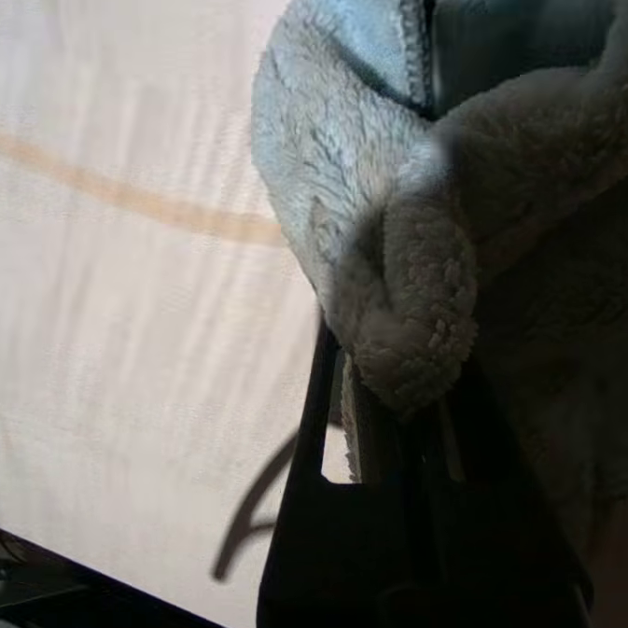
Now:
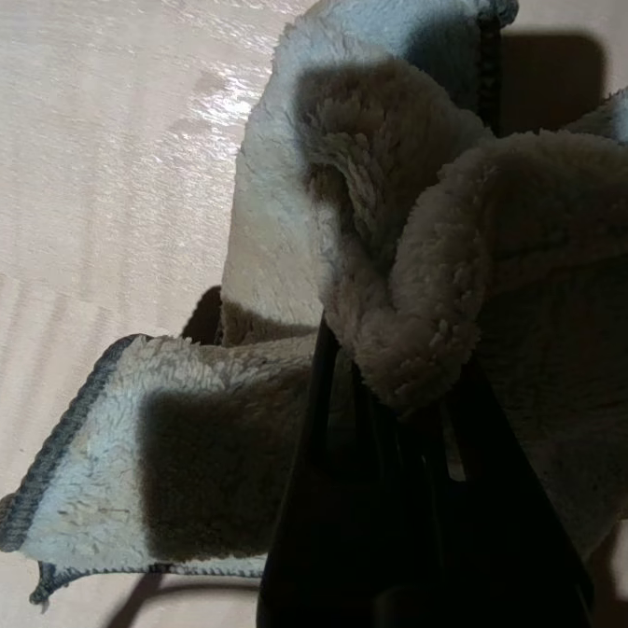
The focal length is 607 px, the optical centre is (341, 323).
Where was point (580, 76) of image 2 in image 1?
out of view
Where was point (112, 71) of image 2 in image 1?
out of view
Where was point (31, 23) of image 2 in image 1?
out of view
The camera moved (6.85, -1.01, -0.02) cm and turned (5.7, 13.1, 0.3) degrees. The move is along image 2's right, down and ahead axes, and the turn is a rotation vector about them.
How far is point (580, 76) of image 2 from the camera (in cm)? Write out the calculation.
Match in image 1: out of view, so can't triangulate
Depth by eye ≈ 15.8 cm
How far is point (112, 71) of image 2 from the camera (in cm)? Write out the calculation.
Match in image 1: out of view, so can't triangulate
Depth by eye ≈ 16.1 cm
